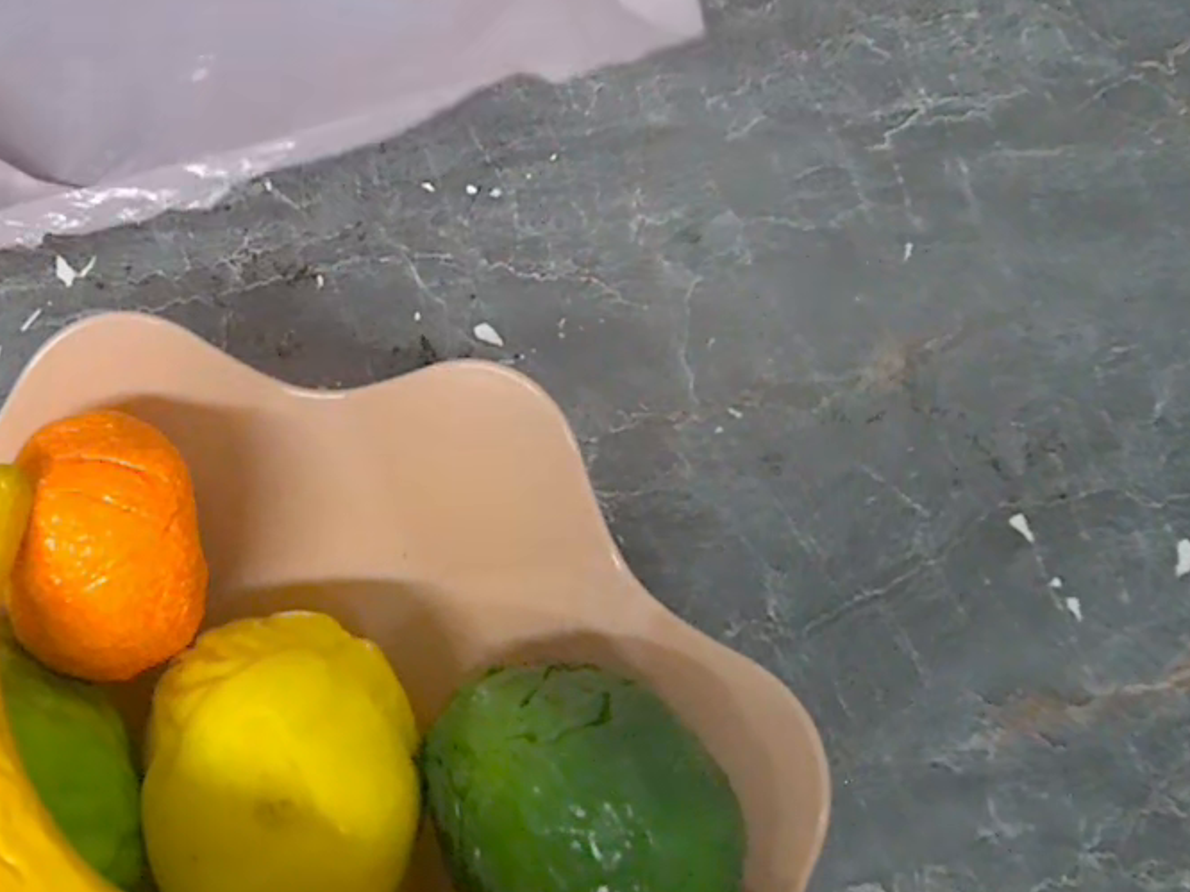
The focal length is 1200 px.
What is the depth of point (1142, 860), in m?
0.31
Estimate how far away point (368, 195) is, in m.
0.37
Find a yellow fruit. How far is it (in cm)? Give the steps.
Pixel: (277, 789)
Endpoints: (145, 777), (415, 777)
Span in the image = 415 - 145 = 270 px
True span: about 5.5 cm
Depth = focal length * true span / span in the image = 1200 * 5.5 / 270 = 24.4 cm
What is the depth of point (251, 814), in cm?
24.1
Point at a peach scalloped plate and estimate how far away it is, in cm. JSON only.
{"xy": [395, 506], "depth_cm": 29.7}
